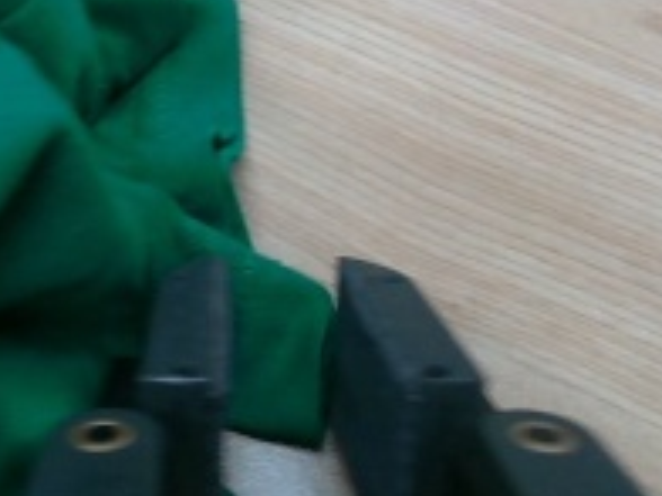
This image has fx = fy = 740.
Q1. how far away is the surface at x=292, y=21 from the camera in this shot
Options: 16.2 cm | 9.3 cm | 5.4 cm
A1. 16.2 cm

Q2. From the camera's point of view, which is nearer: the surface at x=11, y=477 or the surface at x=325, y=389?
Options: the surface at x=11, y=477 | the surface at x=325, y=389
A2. the surface at x=11, y=477

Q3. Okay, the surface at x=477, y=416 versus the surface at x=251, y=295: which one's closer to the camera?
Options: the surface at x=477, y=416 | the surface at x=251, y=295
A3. the surface at x=477, y=416

